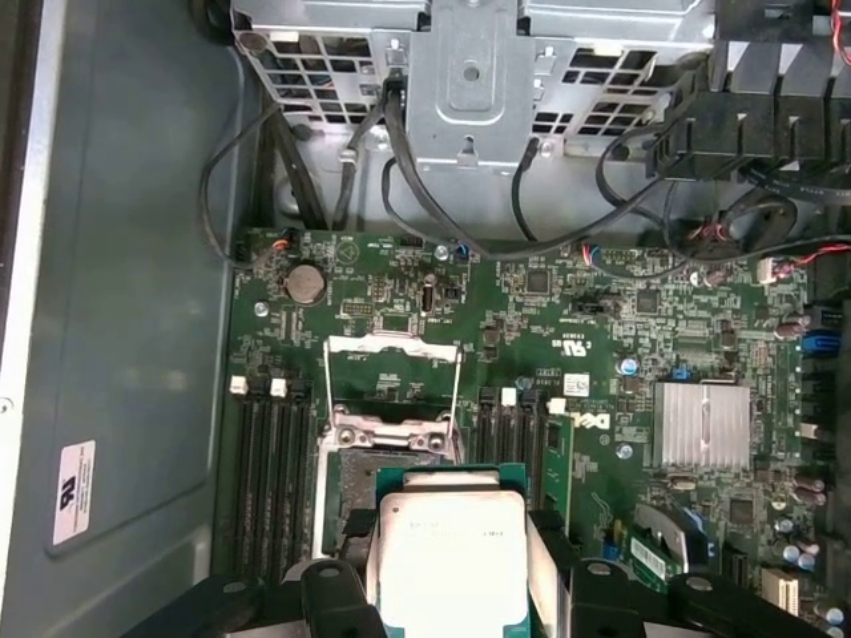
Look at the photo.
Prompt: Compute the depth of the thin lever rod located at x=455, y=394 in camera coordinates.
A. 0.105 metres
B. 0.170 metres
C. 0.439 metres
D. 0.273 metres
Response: D

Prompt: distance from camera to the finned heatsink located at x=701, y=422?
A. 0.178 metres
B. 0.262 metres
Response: B

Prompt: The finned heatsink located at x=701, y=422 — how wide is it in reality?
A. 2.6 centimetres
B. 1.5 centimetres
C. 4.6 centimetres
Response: C

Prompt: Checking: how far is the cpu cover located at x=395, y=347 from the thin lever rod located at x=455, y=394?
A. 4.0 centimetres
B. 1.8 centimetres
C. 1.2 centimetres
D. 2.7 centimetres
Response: A

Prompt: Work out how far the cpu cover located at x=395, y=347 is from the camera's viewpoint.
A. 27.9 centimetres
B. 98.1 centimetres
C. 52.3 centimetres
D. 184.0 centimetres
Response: A

